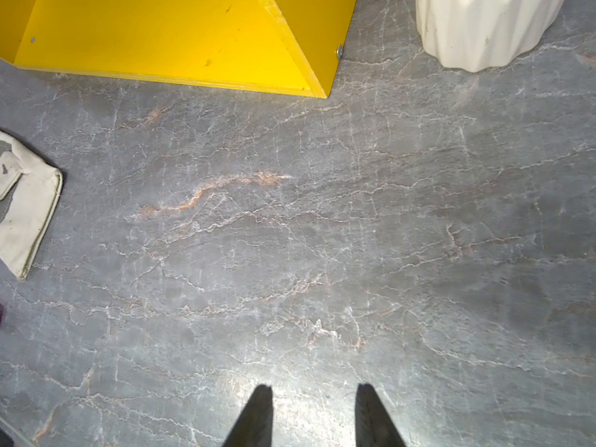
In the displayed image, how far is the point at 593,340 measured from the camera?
0.536 ft

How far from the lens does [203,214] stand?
11.31 inches

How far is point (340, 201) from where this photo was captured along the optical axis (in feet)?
0.777

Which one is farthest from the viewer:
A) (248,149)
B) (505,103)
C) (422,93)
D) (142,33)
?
(142,33)

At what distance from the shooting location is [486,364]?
7.14 inches

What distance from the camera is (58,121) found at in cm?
40.6

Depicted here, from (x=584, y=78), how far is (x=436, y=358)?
0.191 meters

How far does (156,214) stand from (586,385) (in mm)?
348

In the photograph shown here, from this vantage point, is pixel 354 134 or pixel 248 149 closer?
pixel 354 134

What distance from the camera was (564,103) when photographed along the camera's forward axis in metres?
0.190

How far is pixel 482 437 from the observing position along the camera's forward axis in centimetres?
17.5

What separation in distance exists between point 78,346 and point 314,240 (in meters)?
0.271

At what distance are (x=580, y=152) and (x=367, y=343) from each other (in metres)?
0.175

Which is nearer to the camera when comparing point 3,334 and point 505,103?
point 505,103

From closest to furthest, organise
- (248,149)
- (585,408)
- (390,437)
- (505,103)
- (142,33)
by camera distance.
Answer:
(390,437) → (585,408) → (505,103) → (248,149) → (142,33)

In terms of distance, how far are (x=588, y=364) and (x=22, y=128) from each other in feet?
2.082

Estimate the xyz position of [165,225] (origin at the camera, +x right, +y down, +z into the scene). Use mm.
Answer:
(-129, 2, 304)

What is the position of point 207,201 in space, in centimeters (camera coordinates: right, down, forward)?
(-8.3, -1.9, 28.8)

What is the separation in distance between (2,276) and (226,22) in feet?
1.293

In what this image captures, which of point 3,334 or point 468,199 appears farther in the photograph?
point 3,334

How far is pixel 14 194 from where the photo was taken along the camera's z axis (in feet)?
1.336

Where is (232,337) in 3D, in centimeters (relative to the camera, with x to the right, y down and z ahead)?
(-5.3, 8.8, 25.3)

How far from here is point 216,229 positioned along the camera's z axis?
278mm
